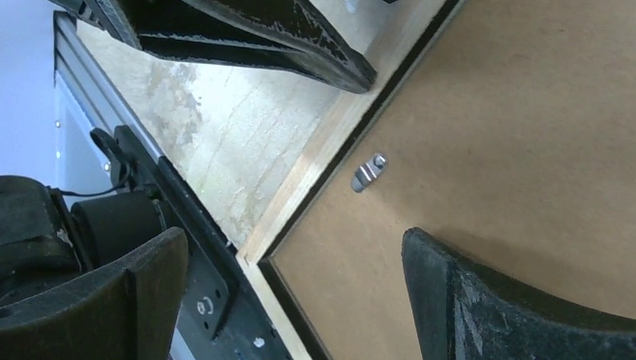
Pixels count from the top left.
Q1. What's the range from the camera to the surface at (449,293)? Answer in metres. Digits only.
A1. 0.105

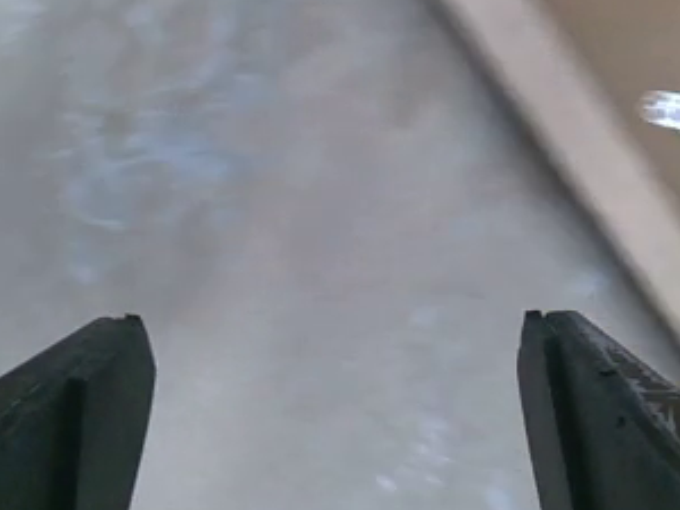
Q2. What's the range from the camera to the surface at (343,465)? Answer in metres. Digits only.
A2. 0.238

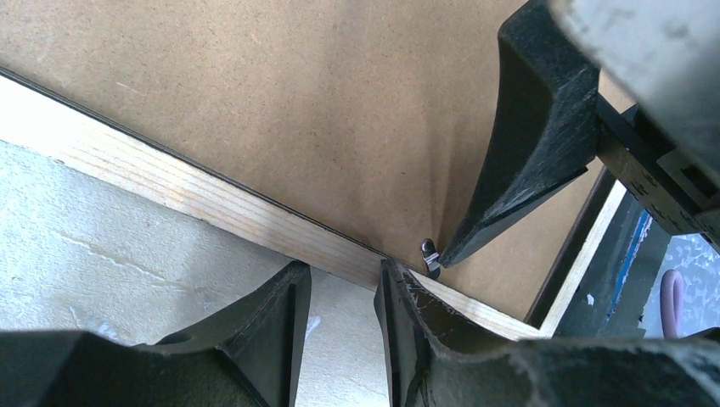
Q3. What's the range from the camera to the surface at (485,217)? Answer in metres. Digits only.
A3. 0.131

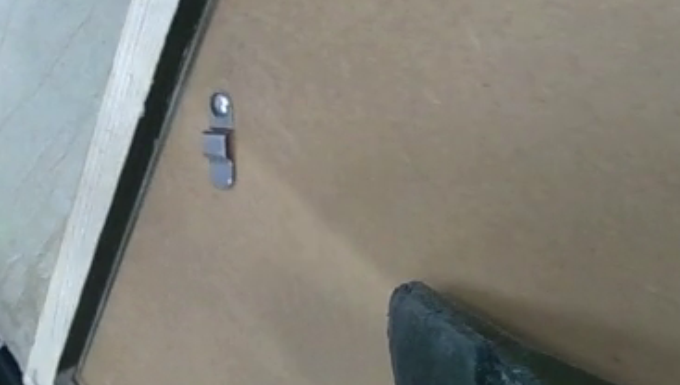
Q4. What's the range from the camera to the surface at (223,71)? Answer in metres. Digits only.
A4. 0.184

